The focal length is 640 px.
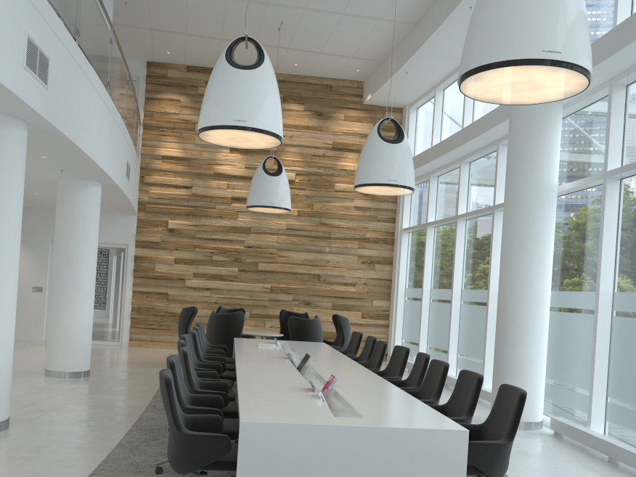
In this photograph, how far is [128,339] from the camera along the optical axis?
1488 centimetres

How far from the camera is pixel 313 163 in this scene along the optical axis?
51.1ft

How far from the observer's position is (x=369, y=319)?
15444 mm

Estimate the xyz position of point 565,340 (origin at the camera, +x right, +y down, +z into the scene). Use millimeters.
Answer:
(3274, 1344, 8479)

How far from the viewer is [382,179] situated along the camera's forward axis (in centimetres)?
894

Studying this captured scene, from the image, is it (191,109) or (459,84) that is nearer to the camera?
(459,84)

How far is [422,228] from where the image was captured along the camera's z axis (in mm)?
14305

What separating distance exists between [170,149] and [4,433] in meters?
10.0

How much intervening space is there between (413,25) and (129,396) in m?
8.48

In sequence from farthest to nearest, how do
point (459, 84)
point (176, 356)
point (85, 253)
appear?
point (85, 253), point (176, 356), point (459, 84)

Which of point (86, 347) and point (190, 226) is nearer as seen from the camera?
point (86, 347)

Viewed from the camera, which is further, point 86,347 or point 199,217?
point 199,217

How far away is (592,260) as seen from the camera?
8.06 metres

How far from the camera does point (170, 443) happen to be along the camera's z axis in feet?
13.6

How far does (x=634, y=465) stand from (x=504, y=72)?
421 cm

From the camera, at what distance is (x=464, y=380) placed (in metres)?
5.63

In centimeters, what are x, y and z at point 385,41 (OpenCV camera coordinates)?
(135, -395, 1338)

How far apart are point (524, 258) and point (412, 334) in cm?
662

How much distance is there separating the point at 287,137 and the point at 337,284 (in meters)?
3.71

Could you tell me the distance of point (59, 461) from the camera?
17.4 feet

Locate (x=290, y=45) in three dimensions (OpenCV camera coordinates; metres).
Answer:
(-0.59, -4.04, 13.88)

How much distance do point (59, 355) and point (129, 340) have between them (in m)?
5.21

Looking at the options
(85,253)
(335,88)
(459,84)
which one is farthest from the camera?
(335,88)
